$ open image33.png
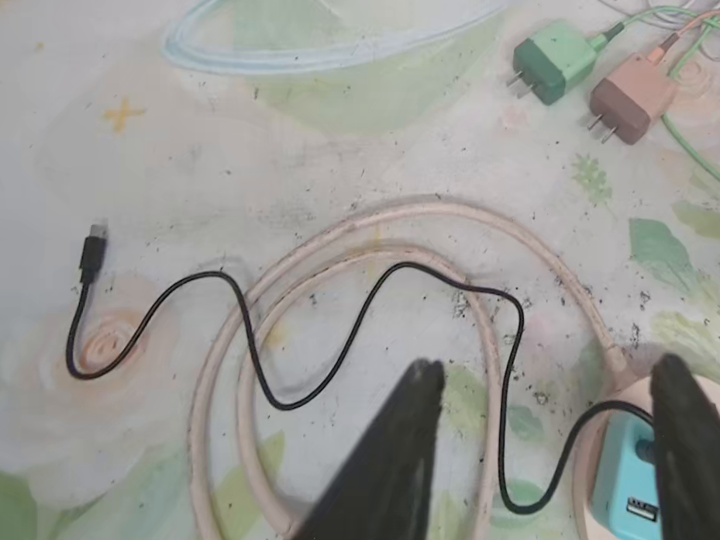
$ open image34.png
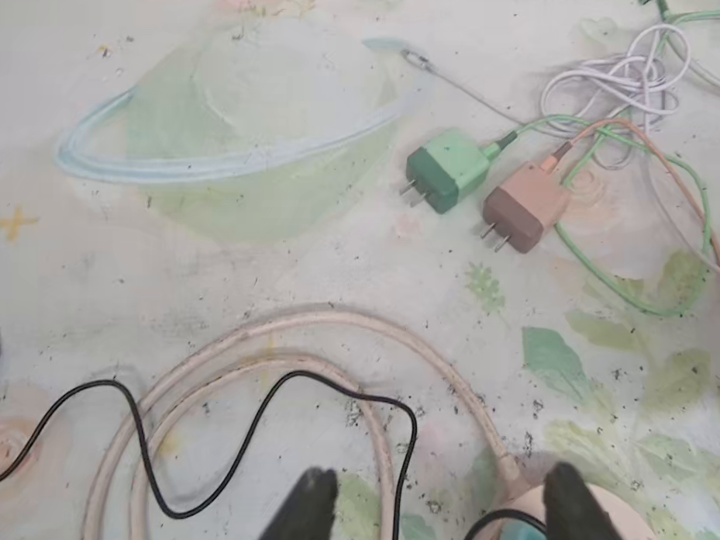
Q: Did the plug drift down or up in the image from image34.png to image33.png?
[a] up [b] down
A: a
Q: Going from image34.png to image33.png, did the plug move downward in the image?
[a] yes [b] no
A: b
